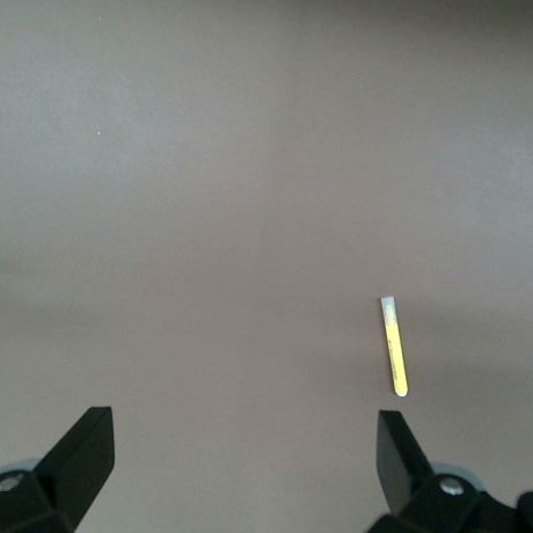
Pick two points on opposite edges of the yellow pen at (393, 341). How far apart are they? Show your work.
Physical size ~ 13.3 cm
Opposite edges: (386, 296), (402, 396)
Size in the image = sqrt((402 - 386)**2 + (396 - 296)**2) = 101 px
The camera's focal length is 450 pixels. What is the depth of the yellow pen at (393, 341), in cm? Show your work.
Depth = focal length * physical size / size in the image = 450 * 13.3 / 101 = 59.3 cm
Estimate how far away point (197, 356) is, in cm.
58.3
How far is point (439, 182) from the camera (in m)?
0.557
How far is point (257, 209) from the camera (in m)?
0.562
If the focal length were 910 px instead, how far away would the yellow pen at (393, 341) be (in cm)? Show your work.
Depth = focal length * physical size / size in the image = 910 * 13.3 / 101 = 119.8 cm
